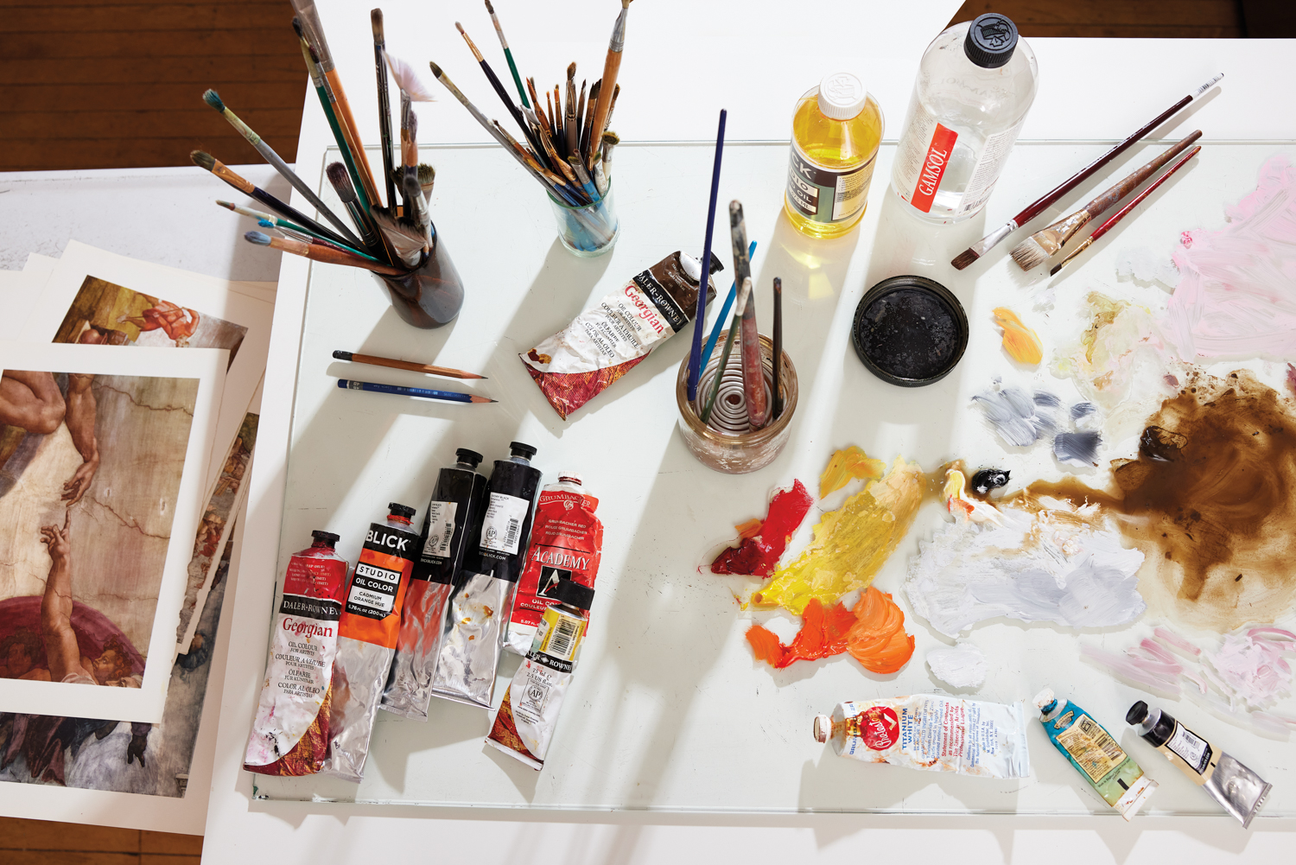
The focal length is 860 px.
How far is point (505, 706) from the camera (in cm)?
53.8
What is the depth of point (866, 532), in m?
0.557
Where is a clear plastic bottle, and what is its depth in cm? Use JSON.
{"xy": [964, 118], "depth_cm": 52.2}
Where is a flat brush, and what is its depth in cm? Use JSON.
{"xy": [1072, 181], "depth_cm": 58.6}
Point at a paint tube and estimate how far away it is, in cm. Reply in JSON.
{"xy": [368, 637], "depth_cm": 53.3}
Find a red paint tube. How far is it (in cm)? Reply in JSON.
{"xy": [555, 556], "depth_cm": 54.1}
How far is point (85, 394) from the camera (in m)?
0.679
